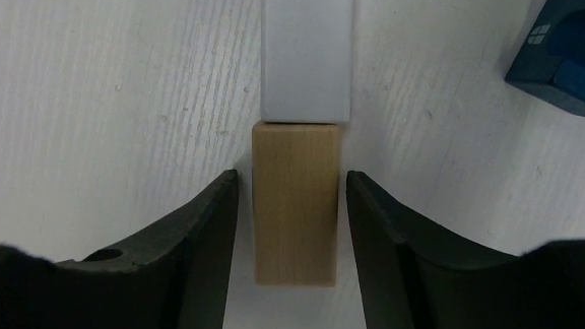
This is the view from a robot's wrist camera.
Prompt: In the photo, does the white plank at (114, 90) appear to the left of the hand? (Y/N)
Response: Y.

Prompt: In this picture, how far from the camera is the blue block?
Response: 11.4 cm or so.

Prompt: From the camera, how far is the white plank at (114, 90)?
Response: 14.5 cm from the camera.

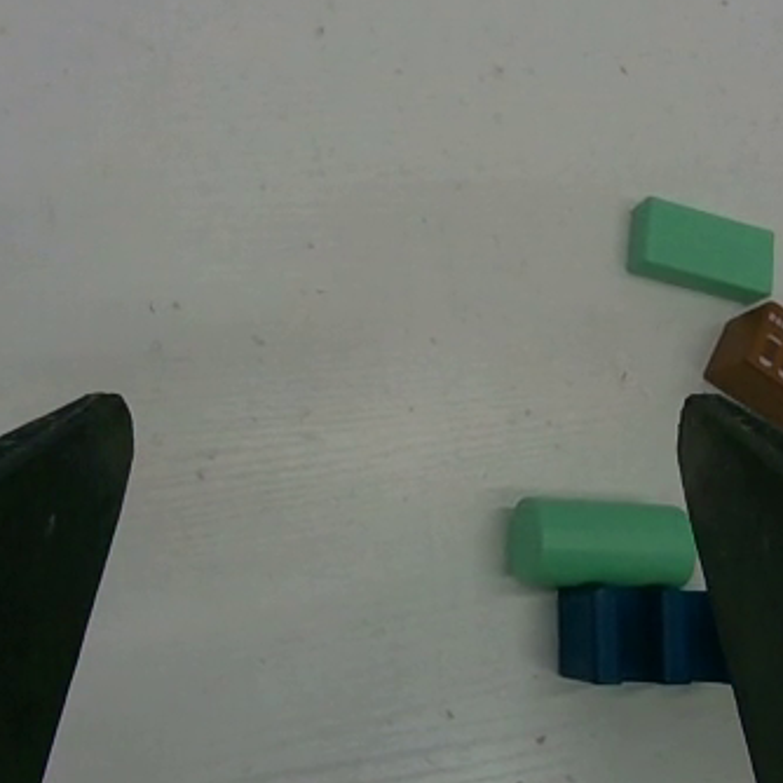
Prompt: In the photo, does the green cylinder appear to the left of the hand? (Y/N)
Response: N.

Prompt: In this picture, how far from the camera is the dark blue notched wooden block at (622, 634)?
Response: 29.9 cm or so.

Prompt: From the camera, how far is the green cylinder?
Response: 30.0 cm from the camera.

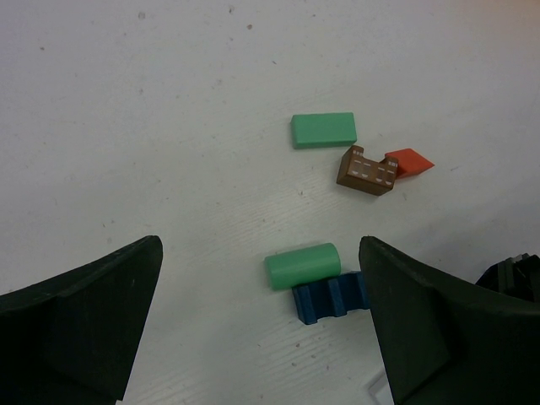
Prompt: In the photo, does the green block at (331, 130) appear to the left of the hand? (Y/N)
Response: N.

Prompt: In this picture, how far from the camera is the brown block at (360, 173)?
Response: 28.7 cm or so.

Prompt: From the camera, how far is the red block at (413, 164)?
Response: 30.4 cm from the camera.

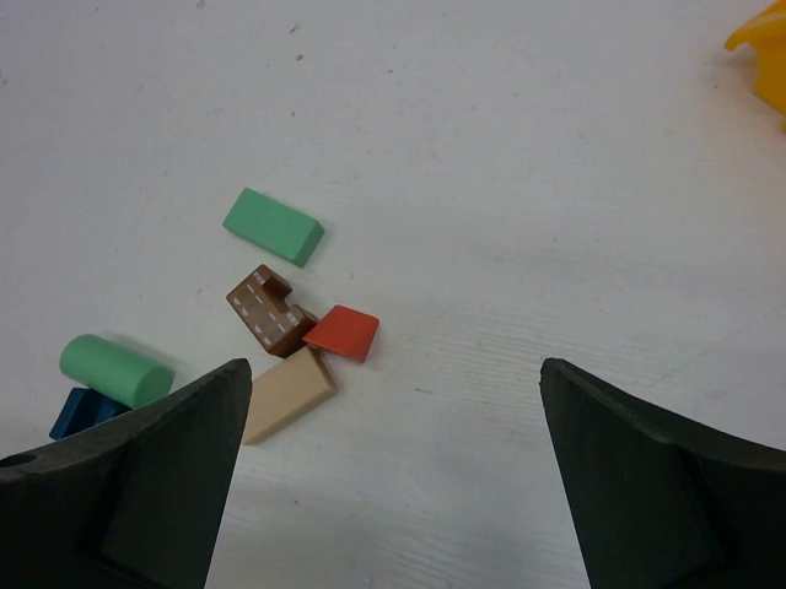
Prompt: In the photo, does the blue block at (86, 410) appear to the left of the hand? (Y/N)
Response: Y.

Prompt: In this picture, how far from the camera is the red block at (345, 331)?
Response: 26.5 cm or so.

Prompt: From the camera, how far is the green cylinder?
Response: 26.7 cm from the camera.

